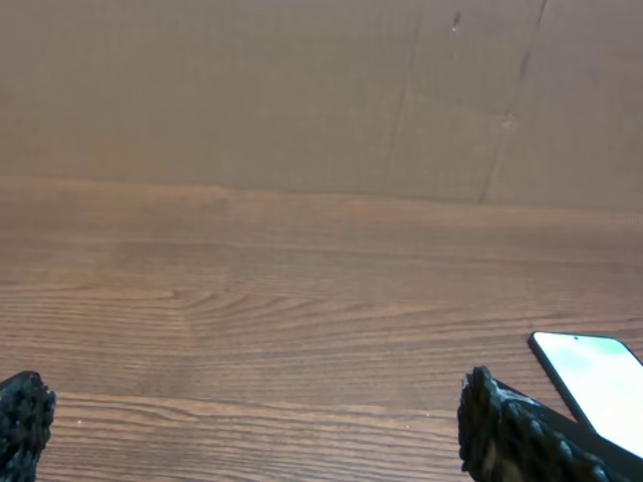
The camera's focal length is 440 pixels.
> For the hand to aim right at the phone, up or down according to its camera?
down
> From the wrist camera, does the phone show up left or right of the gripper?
right
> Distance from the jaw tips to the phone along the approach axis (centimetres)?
15.6 centimetres
